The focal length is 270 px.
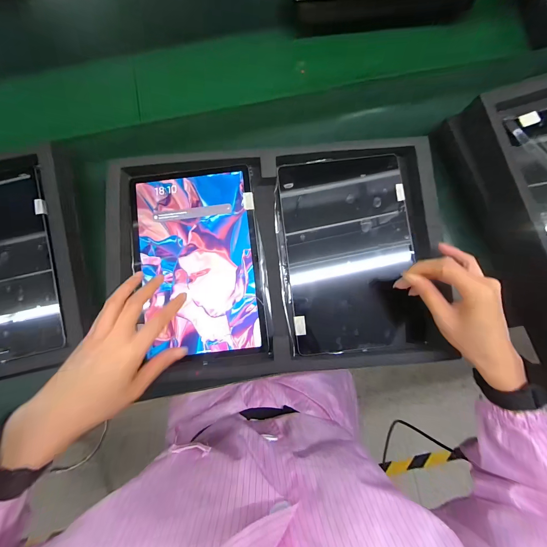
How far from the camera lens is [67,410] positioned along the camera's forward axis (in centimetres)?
21.7

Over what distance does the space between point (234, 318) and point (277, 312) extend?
0.056 m

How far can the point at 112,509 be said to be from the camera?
8.28 inches

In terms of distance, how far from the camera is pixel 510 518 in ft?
0.864

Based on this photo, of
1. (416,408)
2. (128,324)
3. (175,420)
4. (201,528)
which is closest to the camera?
(201,528)

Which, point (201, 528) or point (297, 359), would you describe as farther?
point (297, 359)

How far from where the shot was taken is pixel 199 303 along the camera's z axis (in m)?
0.354

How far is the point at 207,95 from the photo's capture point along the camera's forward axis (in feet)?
1.842

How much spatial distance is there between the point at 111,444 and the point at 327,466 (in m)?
0.439

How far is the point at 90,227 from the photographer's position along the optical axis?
1.302ft

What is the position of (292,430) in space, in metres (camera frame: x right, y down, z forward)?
(0.023, 0.194, 0.336)

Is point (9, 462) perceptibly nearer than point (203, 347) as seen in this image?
Yes

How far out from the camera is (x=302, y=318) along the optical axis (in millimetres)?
351

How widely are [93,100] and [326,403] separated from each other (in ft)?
2.117

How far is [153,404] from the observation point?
56.5cm

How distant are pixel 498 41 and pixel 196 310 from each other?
62.5 centimetres

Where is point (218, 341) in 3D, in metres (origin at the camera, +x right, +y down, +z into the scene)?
(-0.070, 0.087, 0.350)

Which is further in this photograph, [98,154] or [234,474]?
[98,154]

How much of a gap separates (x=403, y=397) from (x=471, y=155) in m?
0.978

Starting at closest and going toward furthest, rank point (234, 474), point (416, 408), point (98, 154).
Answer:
point (234, 474)
point (98, 154)
point (416, 408)

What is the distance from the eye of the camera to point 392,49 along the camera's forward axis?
0.496 meters

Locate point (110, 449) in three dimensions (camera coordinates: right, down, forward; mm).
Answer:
(-292, 315, 488)

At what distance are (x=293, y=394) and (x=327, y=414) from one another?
0.070 m
